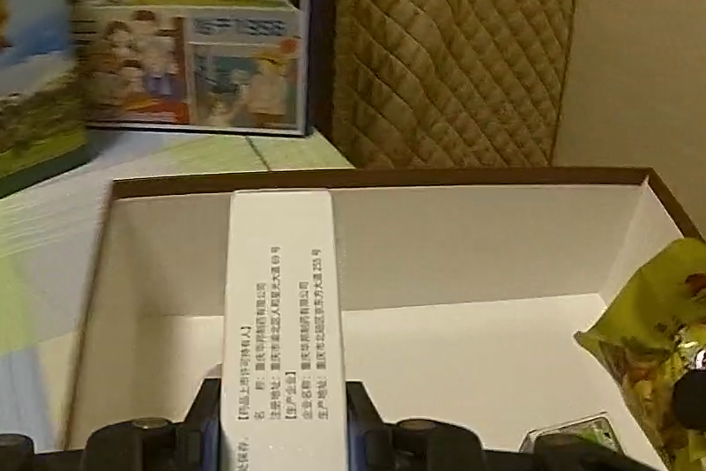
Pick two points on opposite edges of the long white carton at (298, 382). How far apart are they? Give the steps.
Physical size ≈ 2.5 cm
Endpoints: (222, 382), (345, 382)
Size in pixels = 345 − 222 = 123 px
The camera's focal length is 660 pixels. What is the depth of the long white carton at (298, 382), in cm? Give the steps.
Distance from the camera = focal length × physical size / size in pixels = 660 × 2.5 / 123 = 13.4 cm
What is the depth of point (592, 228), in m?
0.411
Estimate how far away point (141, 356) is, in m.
0.413
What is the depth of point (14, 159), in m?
0.519
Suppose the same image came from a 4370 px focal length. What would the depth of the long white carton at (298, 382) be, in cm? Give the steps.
Distance from the camera = focal length × physical size / size in pixels = 4370 × 2.5 / 123 = 88.8 cm
